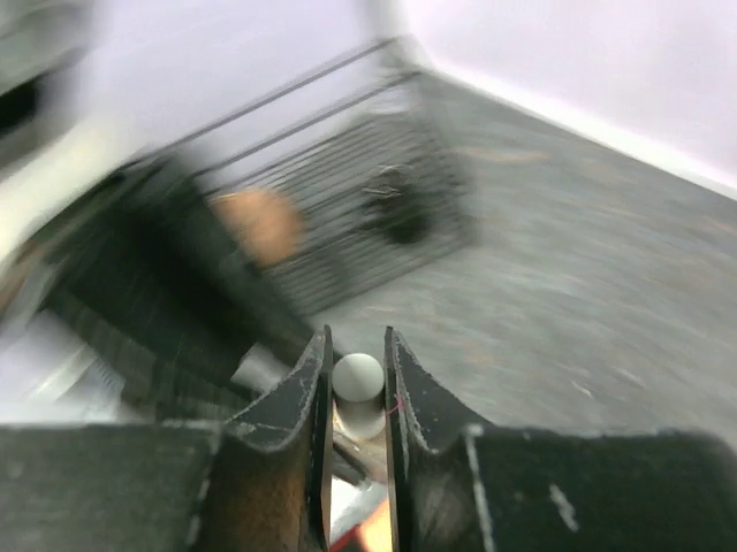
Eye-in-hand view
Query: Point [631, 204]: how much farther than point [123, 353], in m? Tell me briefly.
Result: With point [123, 353] set to zero depth, point [631, 204] sits at 0.516 m.
